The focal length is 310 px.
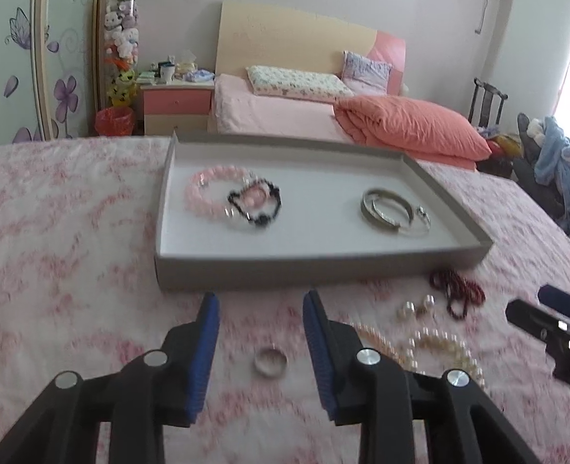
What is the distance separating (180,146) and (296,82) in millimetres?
1625

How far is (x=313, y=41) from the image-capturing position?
1888mm

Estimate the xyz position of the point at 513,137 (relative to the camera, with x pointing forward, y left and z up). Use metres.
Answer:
(1.787, -1.794, 0.712)

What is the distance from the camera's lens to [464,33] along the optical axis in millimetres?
2068

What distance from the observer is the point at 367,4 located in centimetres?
180.7

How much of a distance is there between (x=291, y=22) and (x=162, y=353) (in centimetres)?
226.8

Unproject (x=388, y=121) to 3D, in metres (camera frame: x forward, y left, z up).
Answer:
(1.140, -0.432, 0.447)

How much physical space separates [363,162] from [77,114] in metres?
1.873

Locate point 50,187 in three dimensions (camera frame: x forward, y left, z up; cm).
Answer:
(25.9, 25.6, 4.9)

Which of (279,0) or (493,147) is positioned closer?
(279,0)

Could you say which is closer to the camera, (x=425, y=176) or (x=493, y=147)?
(x=425, y=176)

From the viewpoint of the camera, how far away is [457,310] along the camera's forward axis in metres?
0.238

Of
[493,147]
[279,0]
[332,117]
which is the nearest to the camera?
[332,117]

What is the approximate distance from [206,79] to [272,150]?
5.568 feet

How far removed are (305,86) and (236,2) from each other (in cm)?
79.7

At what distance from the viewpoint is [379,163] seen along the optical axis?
0.416m

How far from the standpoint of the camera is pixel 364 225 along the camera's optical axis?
30.8 centimetres

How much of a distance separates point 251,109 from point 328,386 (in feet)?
5.007

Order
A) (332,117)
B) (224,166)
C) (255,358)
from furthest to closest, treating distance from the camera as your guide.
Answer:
(332,117) → (224,166) → (255,358)

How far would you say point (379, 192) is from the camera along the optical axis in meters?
0.348

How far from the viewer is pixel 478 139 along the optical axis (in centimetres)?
123.7

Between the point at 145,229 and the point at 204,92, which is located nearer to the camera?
the point at 145,229

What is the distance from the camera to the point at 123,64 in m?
1.555
